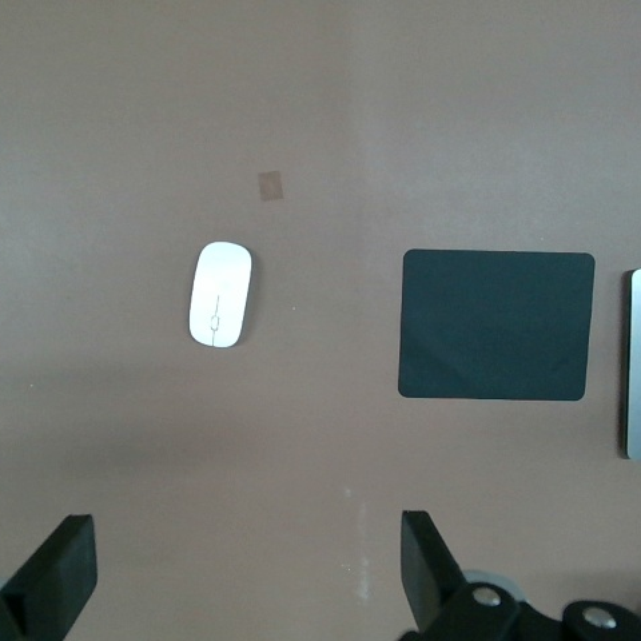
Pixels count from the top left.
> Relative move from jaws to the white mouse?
Left by 54 mm / up by 90 mm / forward by 398 mm.
